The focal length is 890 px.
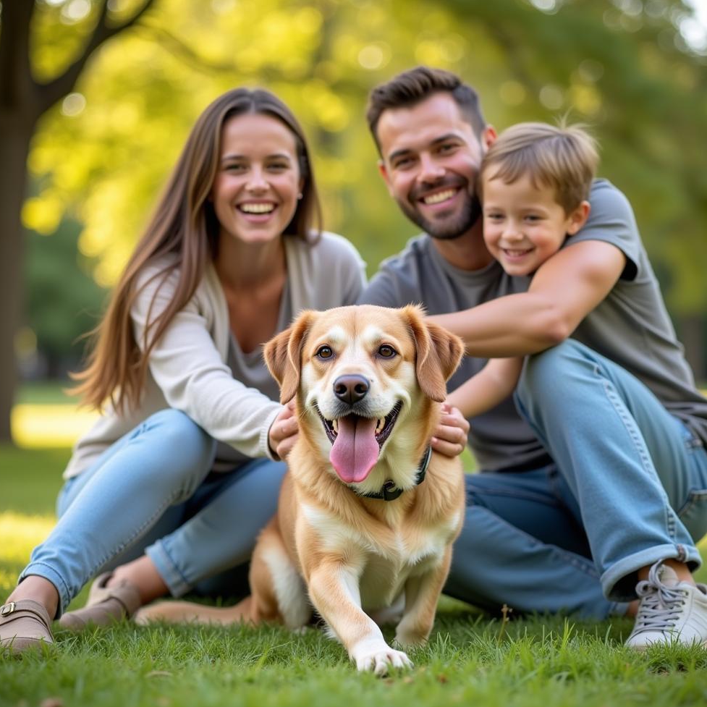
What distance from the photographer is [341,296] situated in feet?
14.8

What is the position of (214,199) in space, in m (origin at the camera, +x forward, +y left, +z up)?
(4.16, 0.65, 0.72)

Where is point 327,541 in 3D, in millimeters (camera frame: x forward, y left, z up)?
(3068, 89, -646)

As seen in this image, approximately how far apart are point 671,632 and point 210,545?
6.22ft

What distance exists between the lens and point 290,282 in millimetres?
4313

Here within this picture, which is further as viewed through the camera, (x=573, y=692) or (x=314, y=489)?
(x=314, y=489)

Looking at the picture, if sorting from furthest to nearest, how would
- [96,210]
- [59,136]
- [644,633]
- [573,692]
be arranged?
[96,210], [59,136], [644,633], [573,692]

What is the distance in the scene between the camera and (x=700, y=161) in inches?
558

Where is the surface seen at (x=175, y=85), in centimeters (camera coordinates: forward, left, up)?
(1436, 285, 430)

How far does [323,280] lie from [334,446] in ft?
5.19

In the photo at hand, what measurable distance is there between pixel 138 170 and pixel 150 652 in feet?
42.6

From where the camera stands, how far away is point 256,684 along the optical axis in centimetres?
241

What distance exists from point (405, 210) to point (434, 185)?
0.31m

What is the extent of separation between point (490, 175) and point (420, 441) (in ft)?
4.11

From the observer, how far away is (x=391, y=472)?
124 inches

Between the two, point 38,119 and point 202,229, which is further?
point 38,119

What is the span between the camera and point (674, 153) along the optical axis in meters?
14.1

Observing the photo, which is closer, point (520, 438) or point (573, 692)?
point (573, 692)

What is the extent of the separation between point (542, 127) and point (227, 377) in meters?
1.74

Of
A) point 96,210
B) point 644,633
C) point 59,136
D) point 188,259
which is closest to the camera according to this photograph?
point 644,633

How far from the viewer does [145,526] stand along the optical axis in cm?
345

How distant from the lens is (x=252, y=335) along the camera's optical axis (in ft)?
14.3

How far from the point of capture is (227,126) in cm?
411
